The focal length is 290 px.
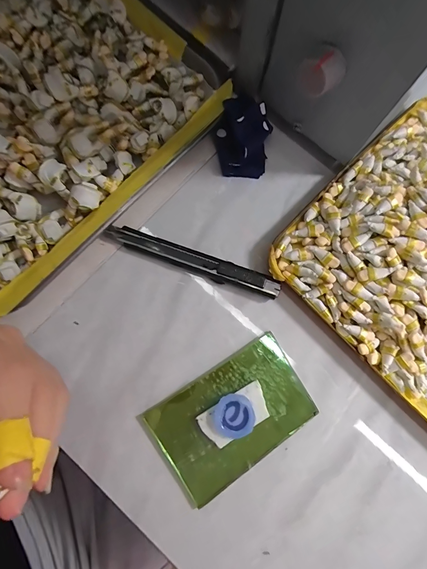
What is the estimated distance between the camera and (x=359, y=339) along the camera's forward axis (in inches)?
7.84

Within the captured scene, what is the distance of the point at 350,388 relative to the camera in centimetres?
20.7

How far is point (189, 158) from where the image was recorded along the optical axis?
22.2cm

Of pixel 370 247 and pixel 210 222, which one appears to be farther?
pixel 210 222

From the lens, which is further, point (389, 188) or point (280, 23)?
point (389, 188)

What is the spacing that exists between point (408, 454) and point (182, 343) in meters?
0.17

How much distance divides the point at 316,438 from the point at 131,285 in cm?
17.0

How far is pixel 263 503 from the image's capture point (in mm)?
192

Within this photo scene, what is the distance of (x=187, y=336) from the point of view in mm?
213

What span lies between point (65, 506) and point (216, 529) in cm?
21.0

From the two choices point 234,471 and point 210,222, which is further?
point 210,222

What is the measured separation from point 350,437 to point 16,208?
0.28m

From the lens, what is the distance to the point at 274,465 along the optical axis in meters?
0.20

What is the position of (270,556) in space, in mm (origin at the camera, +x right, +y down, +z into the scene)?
(37, 175, 188)

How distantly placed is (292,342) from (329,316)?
0.105 feet

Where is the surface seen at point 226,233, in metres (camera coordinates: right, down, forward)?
(0.010, -0.039, 0.225)

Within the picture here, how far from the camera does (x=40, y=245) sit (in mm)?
205

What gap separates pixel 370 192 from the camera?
20.7 cm

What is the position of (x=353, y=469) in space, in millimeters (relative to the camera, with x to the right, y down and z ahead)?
(95, 126, 199)

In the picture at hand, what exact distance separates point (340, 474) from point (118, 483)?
14.9cm

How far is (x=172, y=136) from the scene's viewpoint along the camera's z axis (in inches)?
8.57
